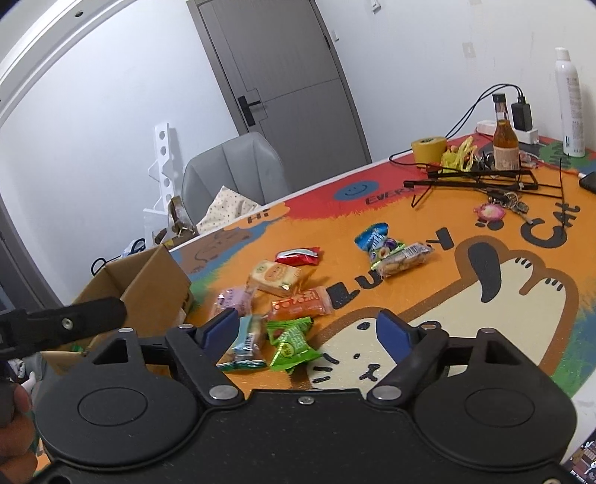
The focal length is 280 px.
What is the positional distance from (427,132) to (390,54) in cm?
42.7

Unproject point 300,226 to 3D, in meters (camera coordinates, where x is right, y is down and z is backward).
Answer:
(-0.009, -0.033, -0.483)

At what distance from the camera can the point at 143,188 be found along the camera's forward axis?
1.84m

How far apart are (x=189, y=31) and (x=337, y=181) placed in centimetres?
183.5

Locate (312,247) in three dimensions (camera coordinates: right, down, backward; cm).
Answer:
(0.9, 0.2, -38.2)

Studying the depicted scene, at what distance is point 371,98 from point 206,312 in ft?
5.42

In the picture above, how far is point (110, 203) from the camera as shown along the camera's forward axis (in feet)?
6.00

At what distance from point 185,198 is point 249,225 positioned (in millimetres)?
665

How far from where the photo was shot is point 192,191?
1.10 metres

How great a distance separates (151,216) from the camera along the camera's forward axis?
1.69 metres

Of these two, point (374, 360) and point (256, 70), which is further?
point (256, 70)

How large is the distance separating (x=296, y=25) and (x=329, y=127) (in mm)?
845

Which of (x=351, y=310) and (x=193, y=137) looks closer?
(x=351, y=310)

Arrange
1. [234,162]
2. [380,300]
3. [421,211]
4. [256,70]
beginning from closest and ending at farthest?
[380,300], [421,211], [234,162], [256,70]

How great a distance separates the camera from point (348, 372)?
21.0cm

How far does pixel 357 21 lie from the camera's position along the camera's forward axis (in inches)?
45.11

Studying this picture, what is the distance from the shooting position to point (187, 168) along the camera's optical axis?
1126 millimetres

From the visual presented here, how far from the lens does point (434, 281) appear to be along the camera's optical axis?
0.26 metres

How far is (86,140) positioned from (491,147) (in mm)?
2476

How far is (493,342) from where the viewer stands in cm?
7.5

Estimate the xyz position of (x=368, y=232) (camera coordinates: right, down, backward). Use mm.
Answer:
(76, -16, -334)

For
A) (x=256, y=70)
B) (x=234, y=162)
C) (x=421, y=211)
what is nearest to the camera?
(x=421, y=211)

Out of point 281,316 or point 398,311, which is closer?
point 398,311
